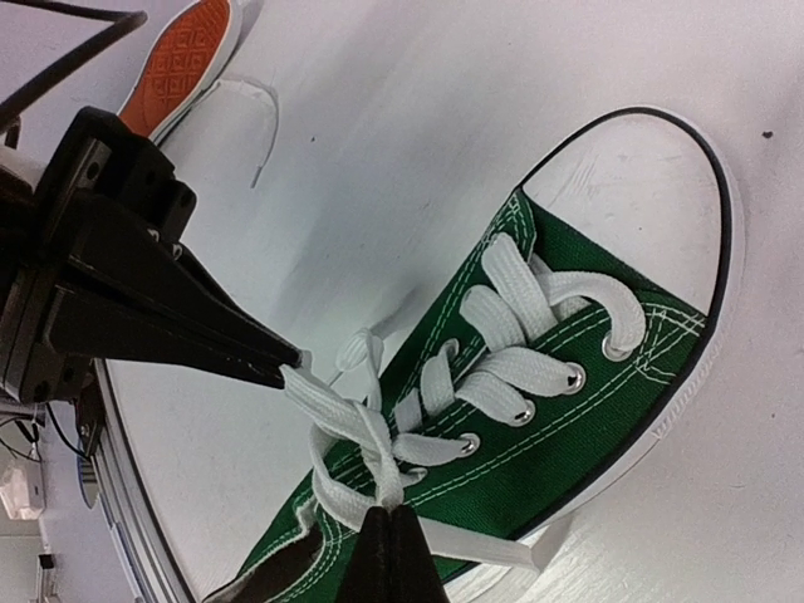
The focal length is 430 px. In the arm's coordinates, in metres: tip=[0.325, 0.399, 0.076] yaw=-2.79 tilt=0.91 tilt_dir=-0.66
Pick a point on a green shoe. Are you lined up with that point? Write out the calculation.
Green shoe: pixel (570, 339)
Where the gripper would land, going straight down: (467, 494)
Offset right in the image ~ 0.035 m
Offset up in the image ~ 0.044 m
Image right, in the arm's axes = (cos(yaw), sin(yaw)) = (cos(-2.79), sin(-2.79)) = (-0.939, -0.344)
Image up, in the arm's axes = (-sin(yaw), cos(yaw)) = (0.344, -0.939)
Move = offset right * image right + offset up * image up = 0.035 * (-0.939, -0.344) + 0.044 * (0.344, -0.939) = (-0.018, -0.053) m
New position = tip + move = (0.325, 0.399) + (-0.018, -0.053) = (0.307, 0.346) m
Length of the move = sqrt((-0.018)**2 + (-0.053)**2) = 0.056 m
Lined up (within 0.02 m)? 0.056 >= 0.02, so no
